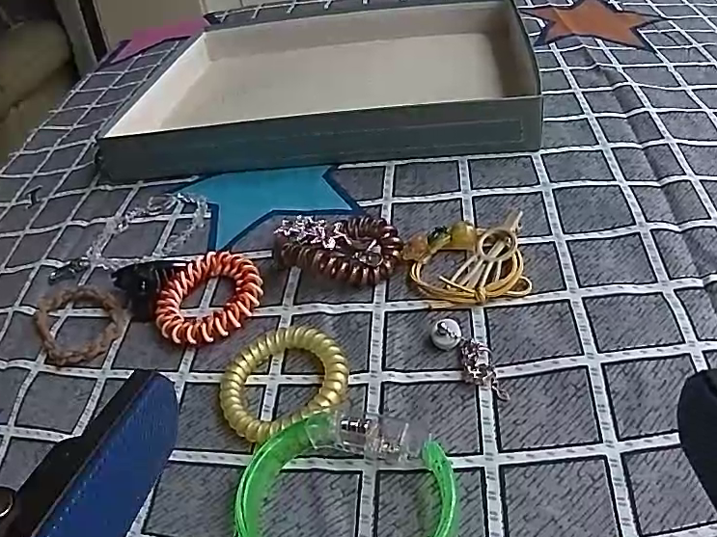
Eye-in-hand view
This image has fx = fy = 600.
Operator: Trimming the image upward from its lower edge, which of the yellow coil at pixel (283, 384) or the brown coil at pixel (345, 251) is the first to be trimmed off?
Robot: the yellow coil
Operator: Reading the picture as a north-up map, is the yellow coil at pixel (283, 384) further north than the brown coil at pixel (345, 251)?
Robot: no
